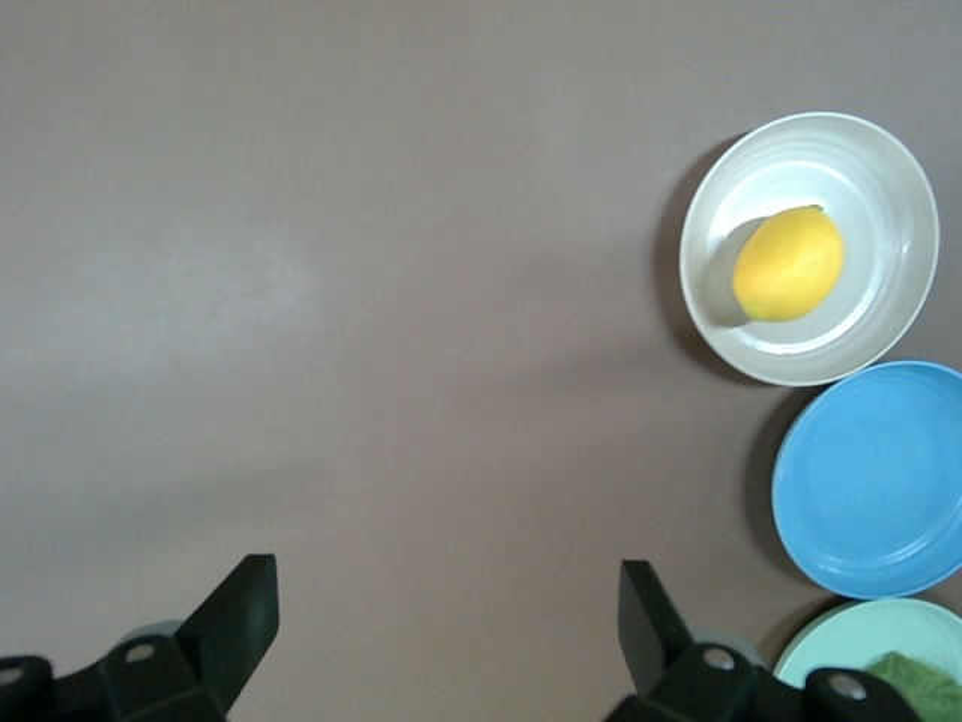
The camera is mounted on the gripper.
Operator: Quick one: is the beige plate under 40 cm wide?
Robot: Yep.
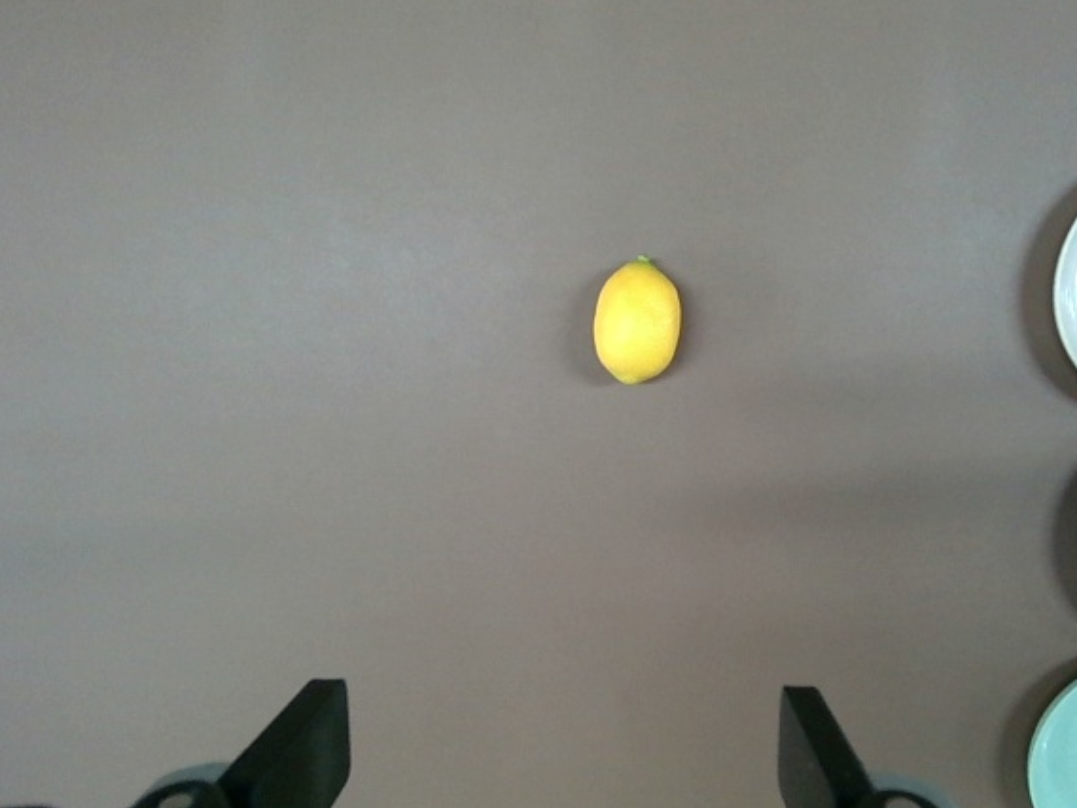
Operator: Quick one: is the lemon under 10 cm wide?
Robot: Yep.
